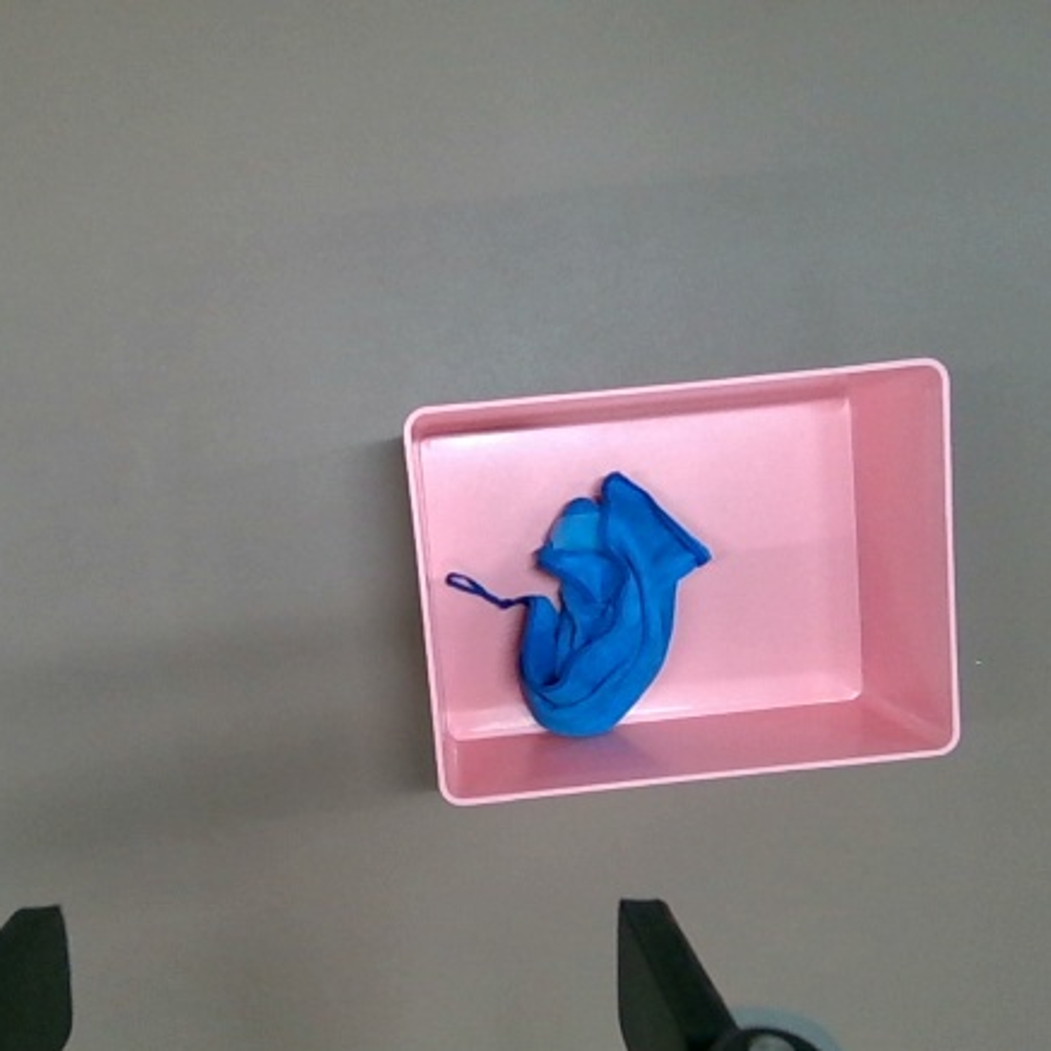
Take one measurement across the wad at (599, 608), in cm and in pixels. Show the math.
True span ≈ 15.1 cm
Endpoints: (517, 661), (702, 544)
Span in the image = √((702 − 517)² + (661 − 544)²) = 219 px
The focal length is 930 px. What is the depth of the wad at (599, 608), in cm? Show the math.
Distance = focal length × true span ÷ span in the image = 930 × 15.1 ÷ 219 = 64.1 cm
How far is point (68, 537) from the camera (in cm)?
65.3
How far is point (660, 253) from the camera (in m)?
0.63
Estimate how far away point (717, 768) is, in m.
0.58
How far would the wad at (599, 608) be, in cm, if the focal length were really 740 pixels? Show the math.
Distance = focal length × true span ÷ span in the image = 740 × 15.1 ÷ 219 = 51.0 cm
